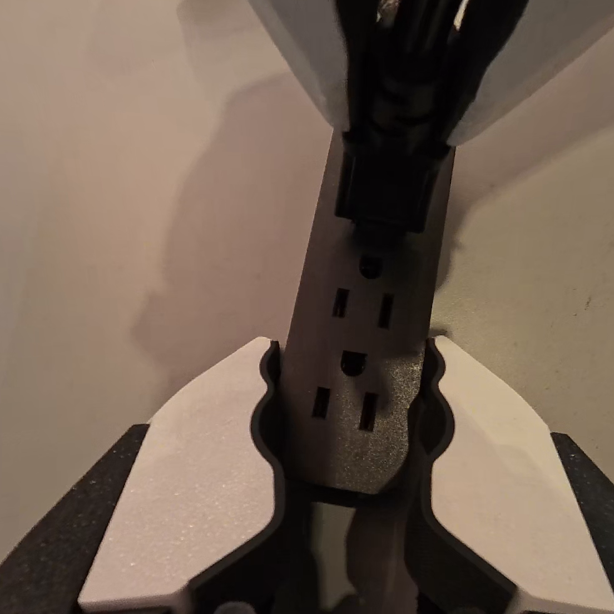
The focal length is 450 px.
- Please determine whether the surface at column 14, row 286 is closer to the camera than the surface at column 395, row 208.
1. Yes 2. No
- 2.
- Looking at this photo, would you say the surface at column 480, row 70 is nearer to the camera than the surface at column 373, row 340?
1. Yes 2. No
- 1.
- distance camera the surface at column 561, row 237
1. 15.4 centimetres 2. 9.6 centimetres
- 1.
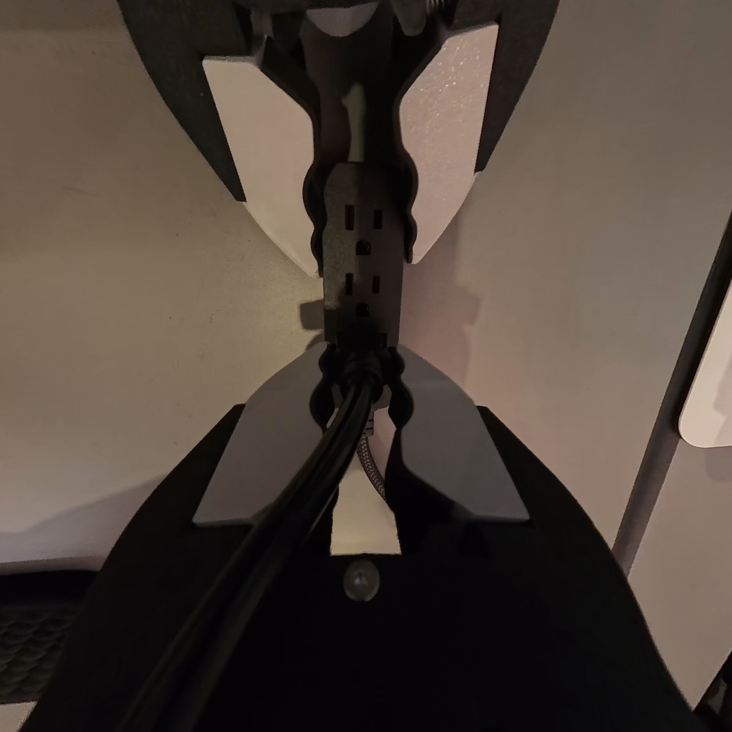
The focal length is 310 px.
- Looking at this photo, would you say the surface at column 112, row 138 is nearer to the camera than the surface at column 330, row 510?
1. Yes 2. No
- 2.
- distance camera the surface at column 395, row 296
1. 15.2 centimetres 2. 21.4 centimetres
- 1.
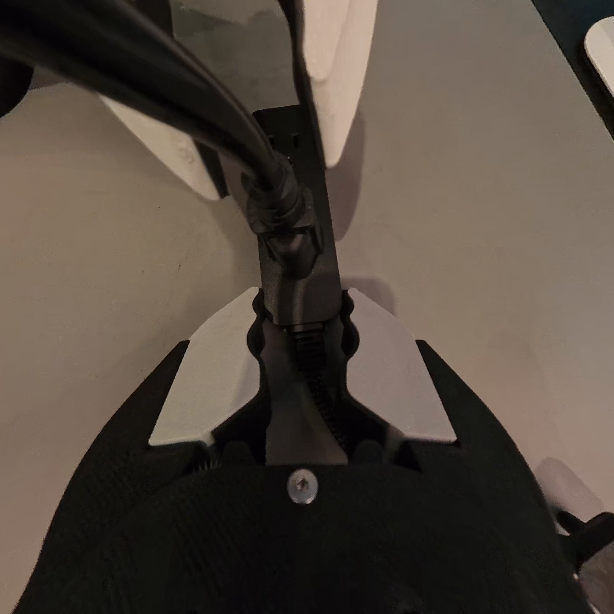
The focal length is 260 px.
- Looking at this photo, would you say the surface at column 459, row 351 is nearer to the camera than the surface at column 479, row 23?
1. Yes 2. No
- 1.
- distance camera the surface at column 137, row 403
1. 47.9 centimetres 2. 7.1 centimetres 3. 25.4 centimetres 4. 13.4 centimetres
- 2.
